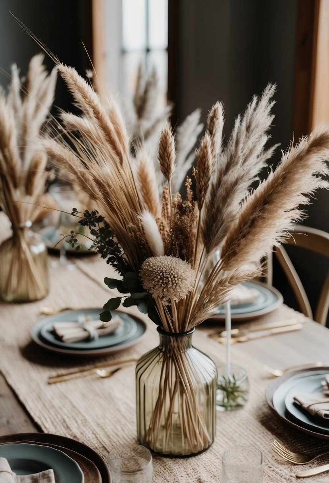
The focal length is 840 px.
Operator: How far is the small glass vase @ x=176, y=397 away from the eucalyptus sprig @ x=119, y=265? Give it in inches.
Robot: approximately 9 inches
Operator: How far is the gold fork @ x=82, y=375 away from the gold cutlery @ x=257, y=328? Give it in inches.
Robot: approximately 17 inches
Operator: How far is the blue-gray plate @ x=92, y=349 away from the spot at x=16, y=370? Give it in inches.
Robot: approximately 6 inches
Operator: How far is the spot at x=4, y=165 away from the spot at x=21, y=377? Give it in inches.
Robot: approximately 23 inches
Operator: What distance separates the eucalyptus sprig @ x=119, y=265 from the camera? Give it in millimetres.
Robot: approximately 1409 millimetres
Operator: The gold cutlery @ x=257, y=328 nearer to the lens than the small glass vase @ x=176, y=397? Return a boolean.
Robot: false
